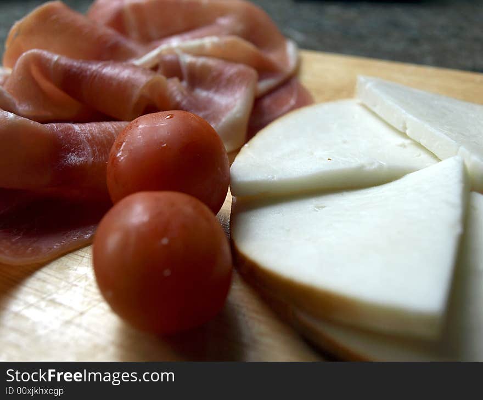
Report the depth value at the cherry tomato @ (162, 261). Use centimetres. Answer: The camera sees the cherry tomato @ (162, 261) at a depth of 13.5 centimetres.
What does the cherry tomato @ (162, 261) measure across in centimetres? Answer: The cherry tomato @ (162, 261) has a width of 2.8 centimetres.
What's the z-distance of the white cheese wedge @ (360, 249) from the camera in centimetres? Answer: Along the camera's viewing axis, the white cheese wedge @ (360, 249) is 14.8 centimetres out.
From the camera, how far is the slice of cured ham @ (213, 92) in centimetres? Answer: The distance from the camera to the slice of cured ham @ (213, 92) is 23.7 centimetres.
